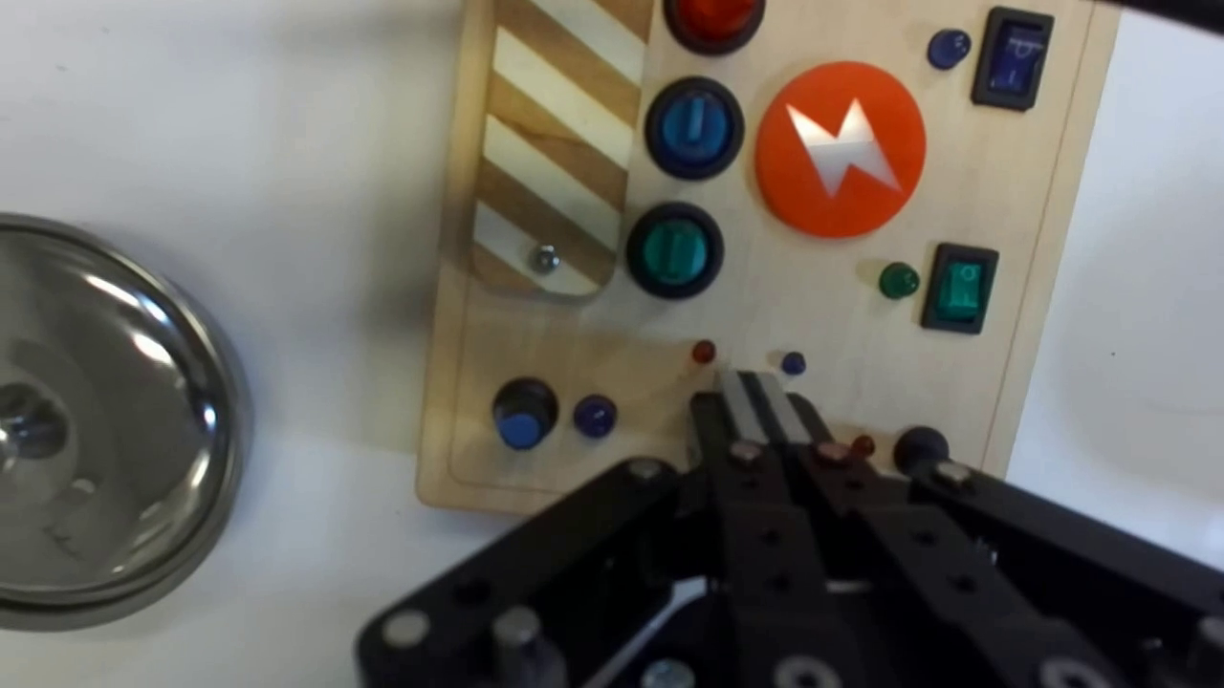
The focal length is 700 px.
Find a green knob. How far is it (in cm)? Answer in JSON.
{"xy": [674, 249], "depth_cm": 16.0}
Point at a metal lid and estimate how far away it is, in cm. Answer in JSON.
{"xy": [105, 421], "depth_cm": 16.1}
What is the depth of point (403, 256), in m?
0.189
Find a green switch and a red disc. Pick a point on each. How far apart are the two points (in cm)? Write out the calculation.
Green switch: at (961, 290), depth ≈ 16.9 cm
Red disc: at (841, 152), depth ≈ 16.0 cm
Offset in the image plane ≈ 4.4 cm
Depth offset = 16.9 − 16.0 = 0.9 cm
Total distance = √(offset in the image plane² + depth offset²) = √(4.4² + 0.9²) = 4.5 cm
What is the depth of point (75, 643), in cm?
19.9
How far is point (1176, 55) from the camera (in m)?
0.197
